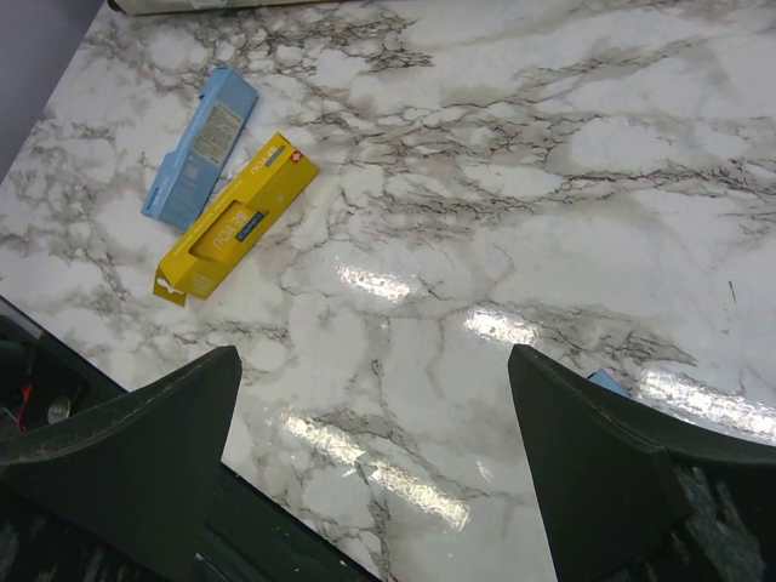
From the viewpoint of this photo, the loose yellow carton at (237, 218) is 412 millimetres away.
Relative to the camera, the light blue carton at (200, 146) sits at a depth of 448 millimetres.
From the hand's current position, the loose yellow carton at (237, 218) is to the left.
